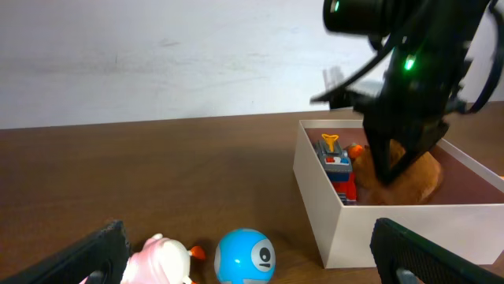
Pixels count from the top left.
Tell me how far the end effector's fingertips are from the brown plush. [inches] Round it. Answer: 11 inches
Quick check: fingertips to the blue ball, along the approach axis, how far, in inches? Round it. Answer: 3 inches
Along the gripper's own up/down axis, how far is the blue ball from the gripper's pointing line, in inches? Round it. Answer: 5 inches down
